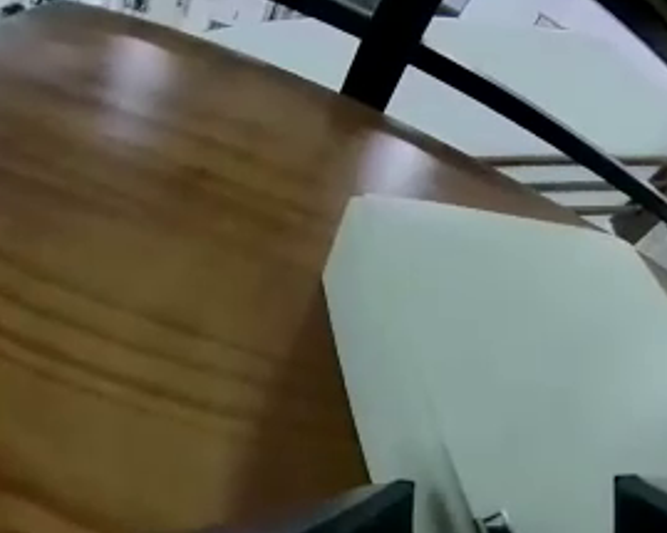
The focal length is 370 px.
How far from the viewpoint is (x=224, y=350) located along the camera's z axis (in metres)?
0.179

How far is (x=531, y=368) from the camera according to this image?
128 millimetres

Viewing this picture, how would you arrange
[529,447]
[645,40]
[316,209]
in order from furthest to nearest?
[645,40] → [316,209] → [529,447]

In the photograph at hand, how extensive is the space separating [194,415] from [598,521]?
6.36 inches

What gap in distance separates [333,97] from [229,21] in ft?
23.886

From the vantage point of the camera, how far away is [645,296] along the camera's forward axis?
19.0cm

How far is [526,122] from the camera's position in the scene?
41.9cm

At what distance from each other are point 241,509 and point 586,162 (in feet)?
1.738

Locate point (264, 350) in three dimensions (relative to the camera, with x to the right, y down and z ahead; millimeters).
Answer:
(-33, 38, 184)

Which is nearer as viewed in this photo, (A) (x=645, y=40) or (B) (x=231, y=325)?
(B) (x=231, y=325)

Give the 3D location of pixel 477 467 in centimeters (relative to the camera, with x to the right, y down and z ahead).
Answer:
(3.9, 6.1, 9.8)

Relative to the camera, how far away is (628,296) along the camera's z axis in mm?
183

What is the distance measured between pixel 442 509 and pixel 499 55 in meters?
1.915

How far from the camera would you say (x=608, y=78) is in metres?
1.423

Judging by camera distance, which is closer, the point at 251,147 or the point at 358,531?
the point at 358,531

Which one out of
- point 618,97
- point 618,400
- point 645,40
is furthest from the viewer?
point 618,97

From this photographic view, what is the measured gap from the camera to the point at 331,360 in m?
0.188

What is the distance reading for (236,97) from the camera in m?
0.319

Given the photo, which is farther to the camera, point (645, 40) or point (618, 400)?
point (645, 40)

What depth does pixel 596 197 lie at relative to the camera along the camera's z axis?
186.3 cm

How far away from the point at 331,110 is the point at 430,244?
0.769 ft

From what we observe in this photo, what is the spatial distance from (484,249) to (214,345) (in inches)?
5.25

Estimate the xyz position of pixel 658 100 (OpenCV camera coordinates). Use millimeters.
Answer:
(1585, -970, 1401)
